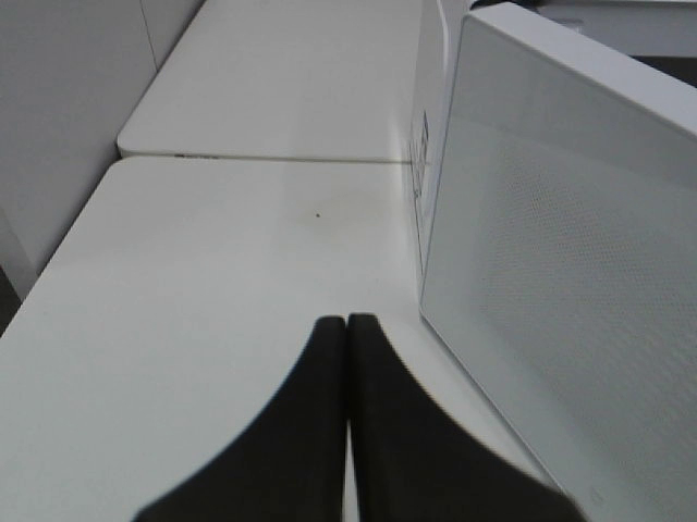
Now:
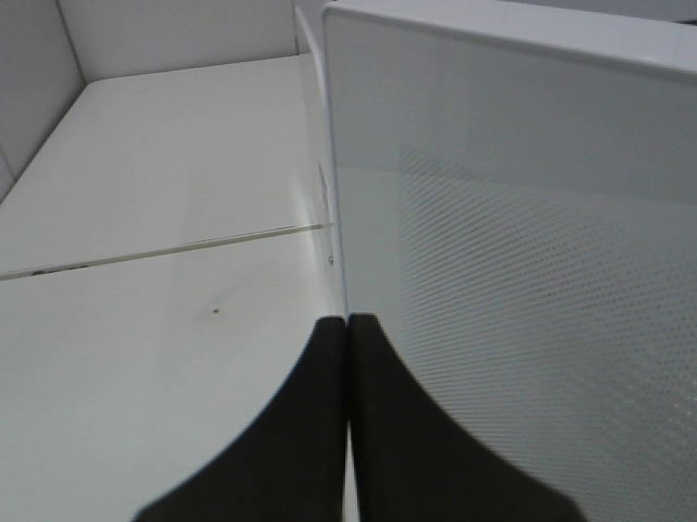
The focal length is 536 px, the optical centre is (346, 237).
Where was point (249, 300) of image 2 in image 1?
[344, 213]
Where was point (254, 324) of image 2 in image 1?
[346, 233]
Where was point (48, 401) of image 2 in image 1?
[189, 256]
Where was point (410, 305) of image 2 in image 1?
[482, 241]
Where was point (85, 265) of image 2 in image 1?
[215, 157]
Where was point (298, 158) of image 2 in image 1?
[400, 95]
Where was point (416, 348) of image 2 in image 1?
[479, 272]
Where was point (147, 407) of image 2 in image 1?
[261, 276]
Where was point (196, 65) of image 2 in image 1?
out of view
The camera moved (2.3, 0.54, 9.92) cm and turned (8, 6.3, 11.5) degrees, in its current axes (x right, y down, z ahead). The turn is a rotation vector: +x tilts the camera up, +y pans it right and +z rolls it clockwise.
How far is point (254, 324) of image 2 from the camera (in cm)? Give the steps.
In image 1: (346, 233)
Lens distortion: small
Corrected for the turn = (346, 233) rotated by (-8, -6.3, -11.5) degrees = (294, 314)
Disparity in x = 294 - 254 = 40 px
Pixels from centre = 294 - 346 = -52 px
Depth = (focal length * move right - pixels from centre * move ahead) / disparity = (536 * 2.3 - (-52) * 9.92) / 40 = (1232.8 - (-515.84)) / 40 = 1748.64 / 40 = 43.7 cm
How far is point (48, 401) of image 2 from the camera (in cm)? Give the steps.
In image 1: (189, 256)
Lens distortion: small
Corrected for the turn = (189, 256) rotated by (-8, -6.3, -11.5) degrees = (134, 373)
Disparity in x = 134 - 48 = 86 px
Pixels from centre = 134 - 346 = -212 px
Depth = (focal length * move right - pixels from centre * move ahead) / disparity = (536 * 2.3 - (-212) * 9.92) / 86 = (1232.8 - (-2103.04)) / 86 = 3335.84 / 86 = 38.8 cm
